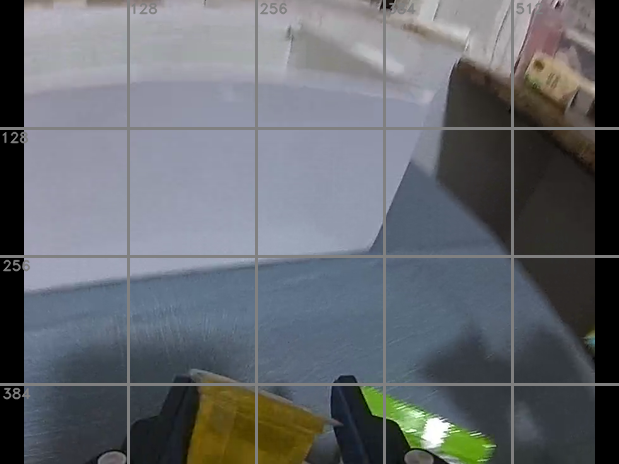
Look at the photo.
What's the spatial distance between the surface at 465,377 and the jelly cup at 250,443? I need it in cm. about 15.9 cm
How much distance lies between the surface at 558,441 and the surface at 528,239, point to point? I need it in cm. about 116.4 cm
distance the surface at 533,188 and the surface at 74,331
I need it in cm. about 131.0 cm
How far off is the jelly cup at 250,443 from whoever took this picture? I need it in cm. about 10.3 cm
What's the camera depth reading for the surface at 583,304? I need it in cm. about 100.9 cm
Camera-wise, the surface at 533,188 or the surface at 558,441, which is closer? the surface at 558,441
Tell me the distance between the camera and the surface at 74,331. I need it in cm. about 16.7 cm
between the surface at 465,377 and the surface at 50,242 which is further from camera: the surface at 465,377
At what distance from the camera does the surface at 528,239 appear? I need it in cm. about 118.7 cm
